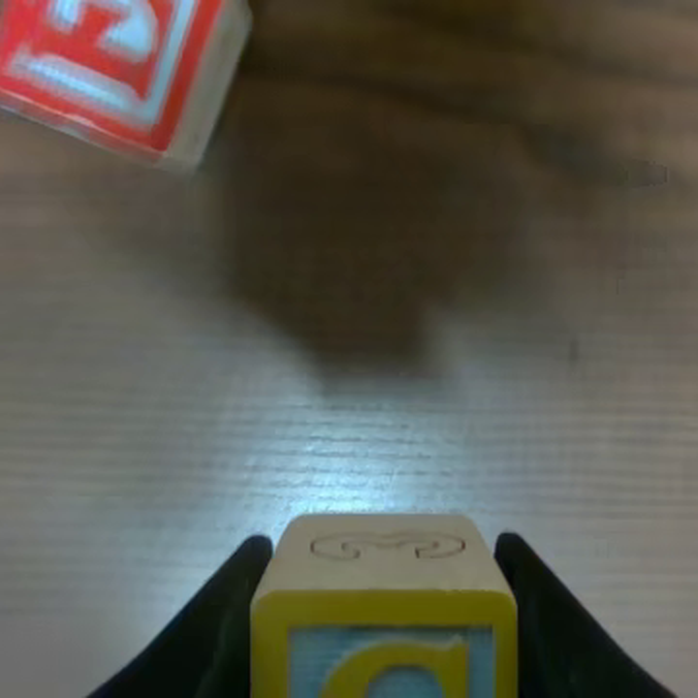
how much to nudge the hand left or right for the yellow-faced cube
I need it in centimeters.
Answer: right: 0.2 cm
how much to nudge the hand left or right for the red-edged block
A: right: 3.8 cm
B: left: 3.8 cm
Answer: B
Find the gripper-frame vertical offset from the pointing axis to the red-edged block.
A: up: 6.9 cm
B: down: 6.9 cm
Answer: A
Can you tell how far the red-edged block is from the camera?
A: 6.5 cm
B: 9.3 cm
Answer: B
